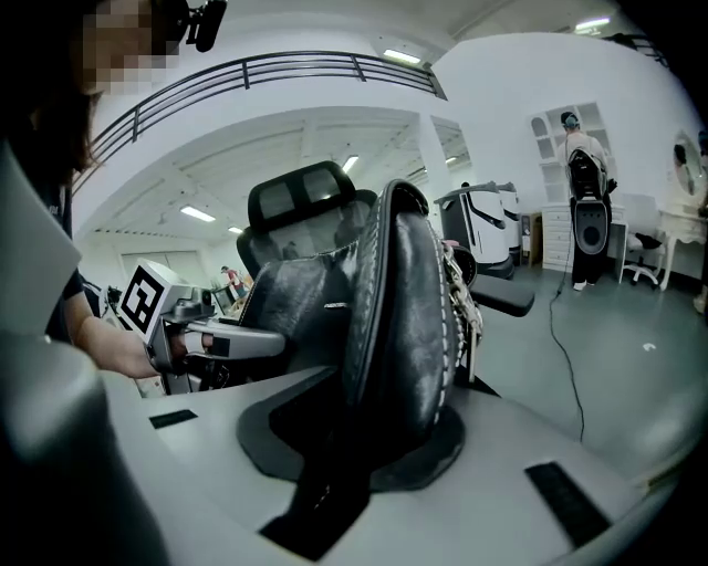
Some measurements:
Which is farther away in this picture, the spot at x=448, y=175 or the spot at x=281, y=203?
the spot at x=448, y=175
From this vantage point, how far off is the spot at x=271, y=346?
0.5 ft
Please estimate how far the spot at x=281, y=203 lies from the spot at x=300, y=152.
9.2 ft
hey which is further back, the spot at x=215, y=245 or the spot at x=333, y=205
the spot at x=215, y=245
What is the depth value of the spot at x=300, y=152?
7.7 ft
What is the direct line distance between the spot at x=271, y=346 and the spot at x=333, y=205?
1.7 ft
